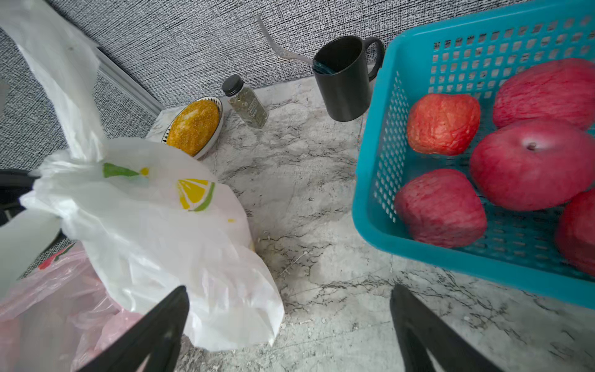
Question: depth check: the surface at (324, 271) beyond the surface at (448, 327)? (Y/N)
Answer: Y

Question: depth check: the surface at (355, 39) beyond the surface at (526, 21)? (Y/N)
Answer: Y

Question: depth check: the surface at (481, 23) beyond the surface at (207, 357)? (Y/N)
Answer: N

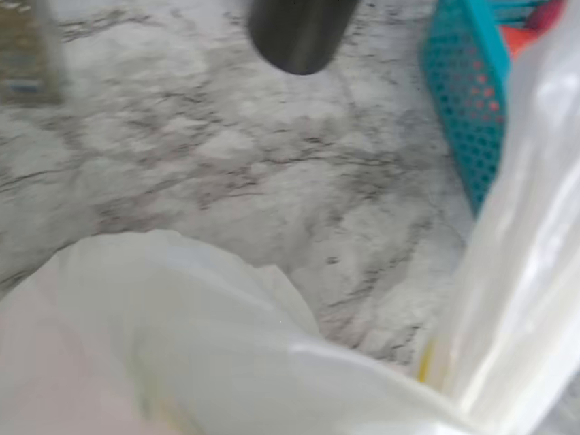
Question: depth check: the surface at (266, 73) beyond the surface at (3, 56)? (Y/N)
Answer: Y

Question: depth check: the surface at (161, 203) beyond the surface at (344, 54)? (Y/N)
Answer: N

